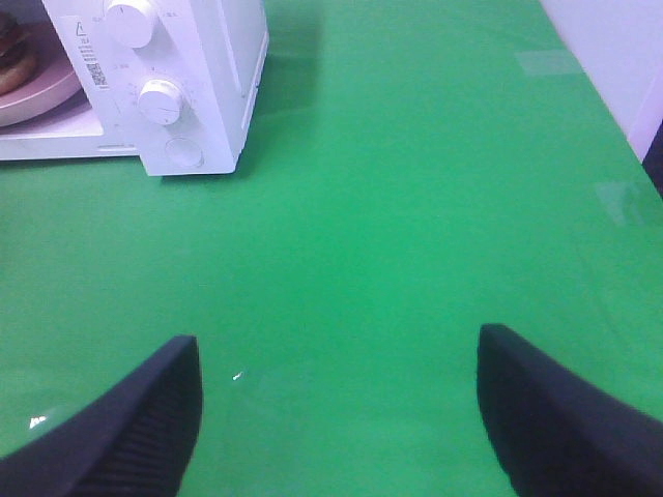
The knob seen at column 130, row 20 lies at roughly 15.5 in from the camera.
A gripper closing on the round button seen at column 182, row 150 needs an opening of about 1.3 in.
